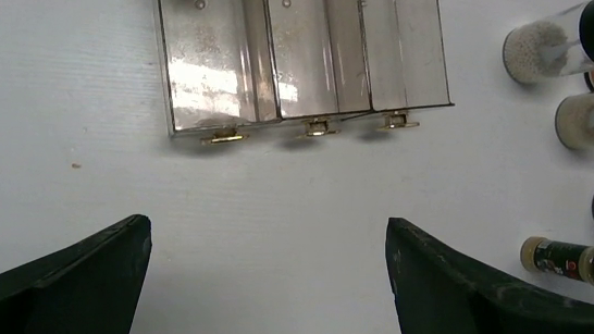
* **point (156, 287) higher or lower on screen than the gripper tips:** lower
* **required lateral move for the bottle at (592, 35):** right
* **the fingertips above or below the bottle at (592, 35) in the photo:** below
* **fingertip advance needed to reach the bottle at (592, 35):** 25.8 cm
